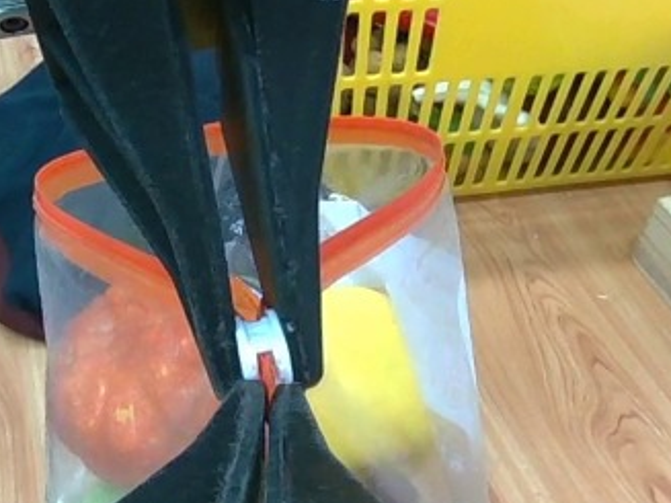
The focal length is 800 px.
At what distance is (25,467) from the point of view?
1.280ft

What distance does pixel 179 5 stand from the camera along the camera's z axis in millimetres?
128

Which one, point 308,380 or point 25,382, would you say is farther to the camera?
point 25,382

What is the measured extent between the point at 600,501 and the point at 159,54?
37.0cm

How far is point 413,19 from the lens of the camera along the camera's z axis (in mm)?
438

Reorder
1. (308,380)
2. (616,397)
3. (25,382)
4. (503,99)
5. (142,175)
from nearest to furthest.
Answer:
1. (142,175)
2. (308,380)
3. (25,382)
4. (616,397)
5. (503,99)

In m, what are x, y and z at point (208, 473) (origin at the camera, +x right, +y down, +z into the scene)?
(-0.016, 0.027, 0.095)

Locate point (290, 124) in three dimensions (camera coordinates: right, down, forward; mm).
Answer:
(-8, -21, 133)

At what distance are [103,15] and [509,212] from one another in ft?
1.60

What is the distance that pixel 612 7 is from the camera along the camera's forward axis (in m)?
0.47

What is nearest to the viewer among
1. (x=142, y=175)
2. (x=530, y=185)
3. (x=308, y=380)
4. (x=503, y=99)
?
(x=142, y=175)

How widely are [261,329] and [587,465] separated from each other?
1.087 feet

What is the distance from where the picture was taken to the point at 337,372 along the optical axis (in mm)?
198

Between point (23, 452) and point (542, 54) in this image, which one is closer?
point (23, 452)

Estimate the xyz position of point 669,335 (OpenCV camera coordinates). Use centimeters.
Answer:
(20.9, 5.3, 50.3)

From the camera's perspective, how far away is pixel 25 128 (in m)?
0.54

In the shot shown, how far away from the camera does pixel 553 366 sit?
47.6 cm

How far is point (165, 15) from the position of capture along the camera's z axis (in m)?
0.12

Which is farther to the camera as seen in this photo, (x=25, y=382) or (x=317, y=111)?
(x=25, y=382)

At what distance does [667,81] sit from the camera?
0.53 m

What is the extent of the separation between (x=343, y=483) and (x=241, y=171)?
7.5 cm

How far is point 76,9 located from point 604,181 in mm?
552

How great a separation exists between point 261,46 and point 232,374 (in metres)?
0.06
